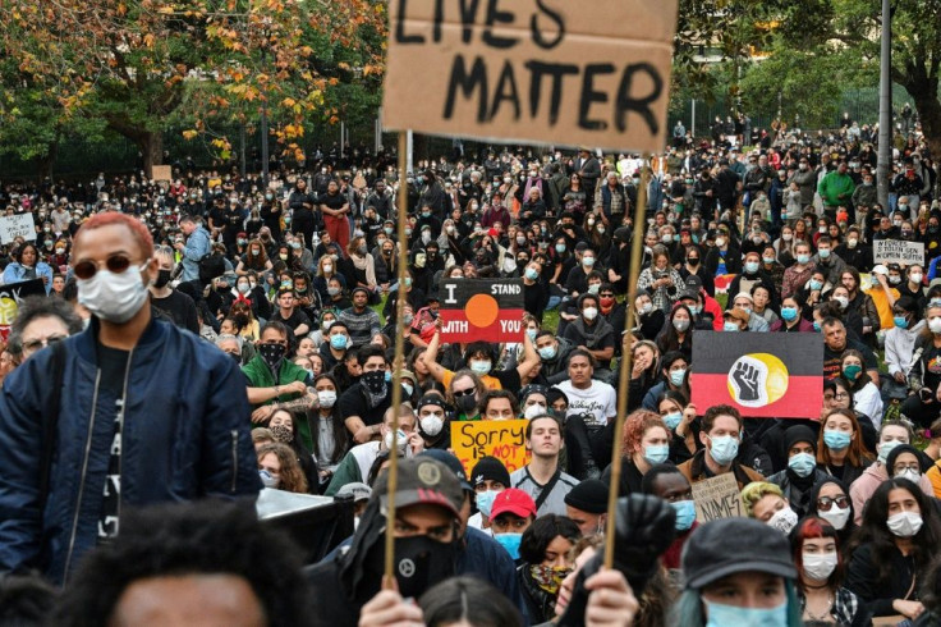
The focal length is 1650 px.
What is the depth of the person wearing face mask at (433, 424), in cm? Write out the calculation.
Edge pixels: (431, 392), (434, 448)
Real span ≈ 38.0 cm
Span in the image = √((434 - 431)² + (448 - 392)²) = 56 px
Distance = focal length × real span / span in the image = 1650 × 38.0 / 56 = 1119.6 cm
